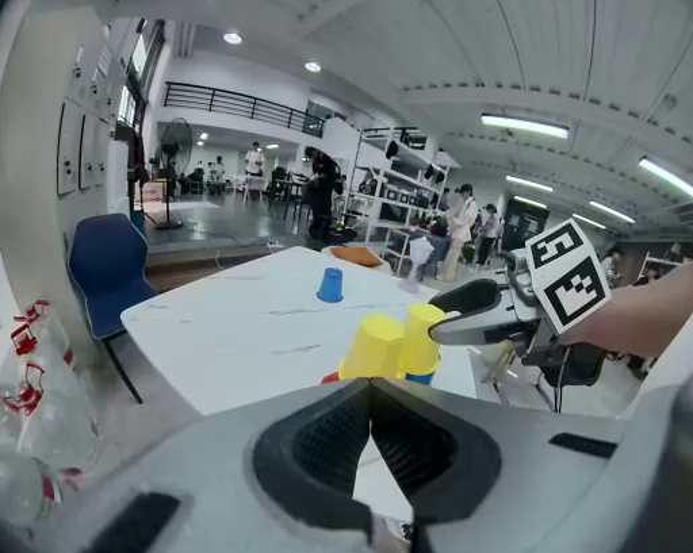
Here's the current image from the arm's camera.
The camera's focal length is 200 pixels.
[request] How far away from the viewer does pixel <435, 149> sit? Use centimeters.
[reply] Roughly 377.9 cm.
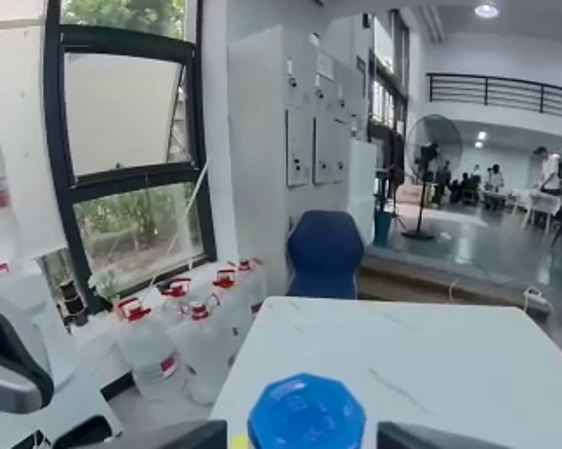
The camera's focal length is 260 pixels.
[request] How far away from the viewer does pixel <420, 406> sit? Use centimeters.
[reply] Roughly 29.2 cm.
